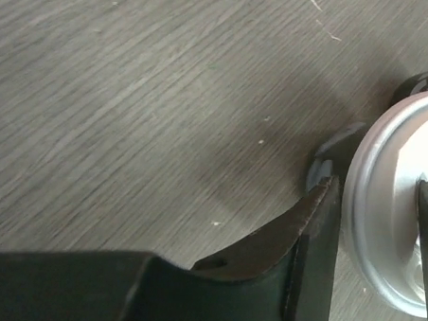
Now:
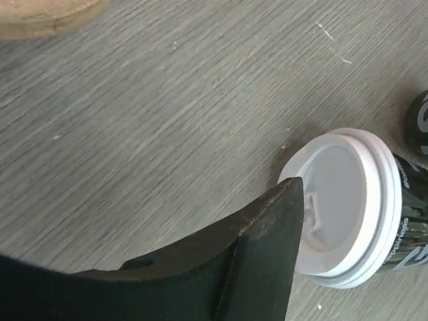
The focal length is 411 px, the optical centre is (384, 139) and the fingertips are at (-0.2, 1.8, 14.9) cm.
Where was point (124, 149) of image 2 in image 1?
[37, 144]
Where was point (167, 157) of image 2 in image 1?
[104, 156]
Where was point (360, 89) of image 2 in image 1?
[350, 72]
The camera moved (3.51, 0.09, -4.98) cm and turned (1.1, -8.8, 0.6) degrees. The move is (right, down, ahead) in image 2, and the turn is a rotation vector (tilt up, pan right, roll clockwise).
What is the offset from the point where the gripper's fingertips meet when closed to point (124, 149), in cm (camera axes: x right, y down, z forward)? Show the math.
Match in image 1: (37, 144)
Lens distortion: small
Without the rotation = (37, 144) rotated by (-1.1, 8.8, -0.6) degrees = (133, 154)
Shift in x = 133 - 124 = 9 px, too small to triangulate
Estimated depth: about 21.1 cm
Right of the camera: about -13.5 cm
Down from the camera: about 0.5 cm
Offset = (right, down, depth) - fingertips = (-13.5, 0.5, 21.1) - (-0.2, 1.8, 14.9) = (-13.3, -1.3, 6.2) cm
Between the fingers? no
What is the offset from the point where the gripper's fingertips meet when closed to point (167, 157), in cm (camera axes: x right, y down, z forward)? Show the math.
Match in image 1: (104, 156)
Lens distortion: small
Without the rotation = (104, 156) rotated by (-1.1, 8.8, -0.6) degrees = (188, 165)
Shift in x = 188 - 167 = 21 px
Pixels from centre = 188 - 384 = -196 px
Depth = (focal length * move right - pixels from centre * move ahead) / shift = (411 * 3.51 - (-196) * (-4.98)) / 21 = (1442.61 - 976.08) / 21 = 466.53 / 21 = 22.2 cm
Right of the camera = (x - centre x) * depth / focal length = (167 - 384) * 22.2 / 411 = -11.7 cm
Down from the camera = (y - centre y) * depth / focal length = (157 - 139) * 22.2 / 411 = 1.0 cm
Offset = (right, down, depth) - fingertips = (-11.7, 1.0, 22.2) - (-0.2, 1.8, 14.9) = (-11.5, -0.8, 7.3) cm
Between the fingers? no
